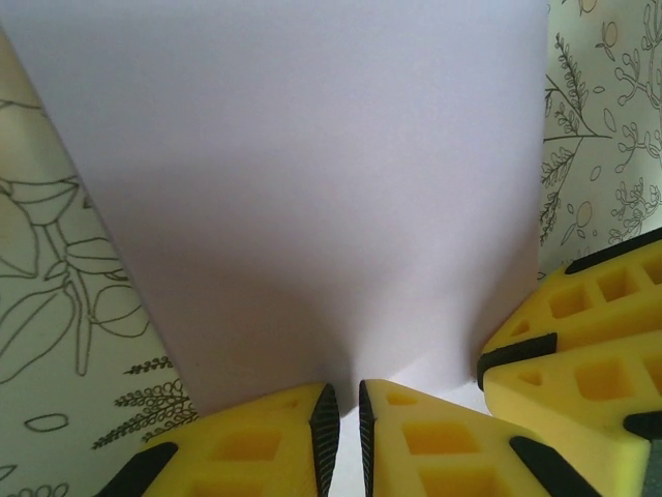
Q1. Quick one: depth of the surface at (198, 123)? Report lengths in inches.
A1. 2.5 inches

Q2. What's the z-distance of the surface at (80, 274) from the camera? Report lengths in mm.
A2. 61 millimeters

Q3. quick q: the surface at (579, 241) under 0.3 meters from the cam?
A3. Yep

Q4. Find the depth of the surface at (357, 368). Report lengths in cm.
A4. 9.5 centimeters

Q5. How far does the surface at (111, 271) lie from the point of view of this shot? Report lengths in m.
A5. 0.063 meters

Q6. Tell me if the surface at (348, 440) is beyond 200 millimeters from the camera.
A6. Nope

